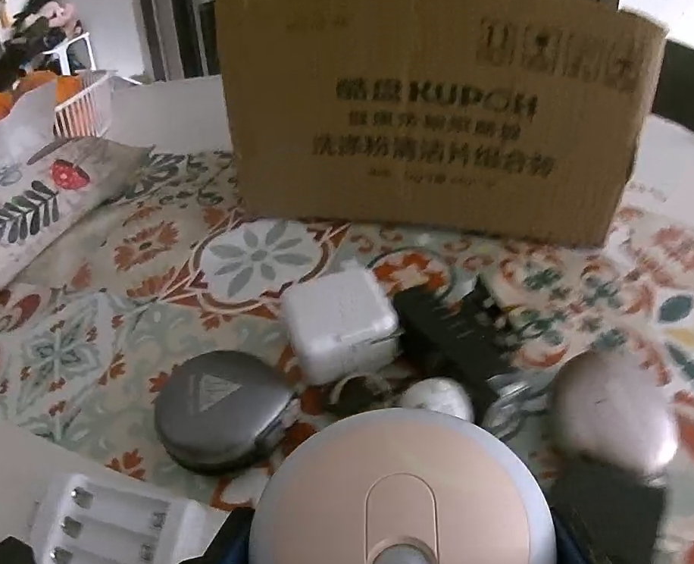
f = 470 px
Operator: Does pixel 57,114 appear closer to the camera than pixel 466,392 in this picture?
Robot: No.
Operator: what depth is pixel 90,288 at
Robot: 0.279m.
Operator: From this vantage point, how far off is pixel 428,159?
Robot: 0.258m.
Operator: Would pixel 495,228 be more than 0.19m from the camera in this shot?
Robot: Yes.
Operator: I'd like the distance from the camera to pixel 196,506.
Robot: 0.153m.
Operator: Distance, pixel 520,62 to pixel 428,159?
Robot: 0.077m.
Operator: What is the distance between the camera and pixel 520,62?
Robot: 0.207m.
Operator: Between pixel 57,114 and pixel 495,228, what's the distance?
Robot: 0.482m.
